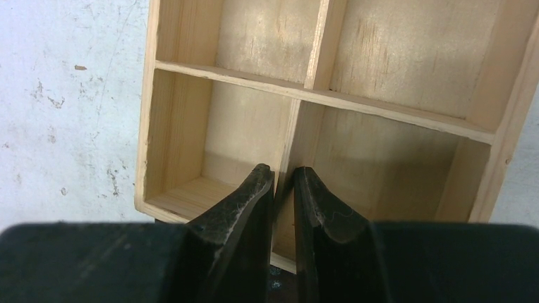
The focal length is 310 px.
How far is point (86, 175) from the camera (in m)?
0.250
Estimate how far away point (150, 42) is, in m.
0.146
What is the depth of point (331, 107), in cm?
17.4
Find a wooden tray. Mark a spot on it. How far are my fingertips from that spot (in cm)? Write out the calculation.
Where the fingertips would meet: pixel (283, 171), depth ≈ 14.9 cm
Wooden tray: pixel (355, 70), depth ≈ 16.7 cm
Forward = object depth - fingertip depth = 16.7 - 14.9 = 1.8 cm
Right of the fingertips ≈ 3.9 cm
Down from the fingertips ≈ -5.2 cm
Distance = sqrt(forward^2 + right^2 + down^2) = sqrt(1.8^2 + 3.9^2 + (-5.2)^2) = 6.7 cm
